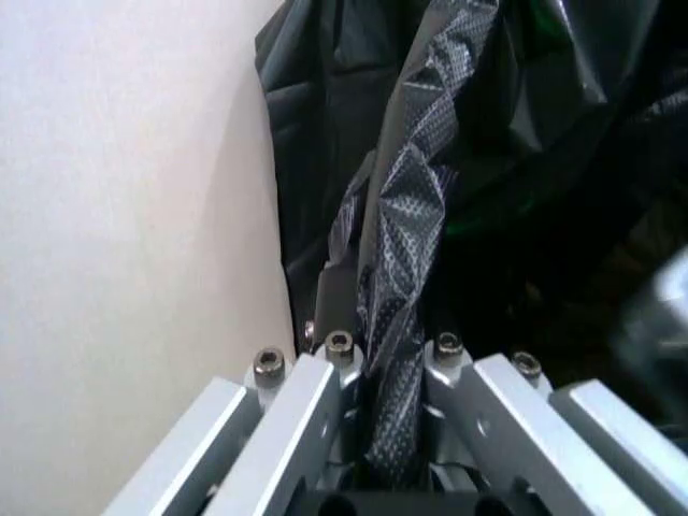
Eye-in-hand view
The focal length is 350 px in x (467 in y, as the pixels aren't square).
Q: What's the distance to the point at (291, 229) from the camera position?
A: 338 mm
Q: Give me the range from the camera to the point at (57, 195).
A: 320 mm
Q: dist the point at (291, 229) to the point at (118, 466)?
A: 299 mm
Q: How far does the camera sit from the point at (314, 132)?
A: 335 mm
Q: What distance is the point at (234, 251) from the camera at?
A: 394 mm
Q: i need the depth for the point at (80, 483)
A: 391 mm
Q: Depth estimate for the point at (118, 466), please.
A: 402 mm
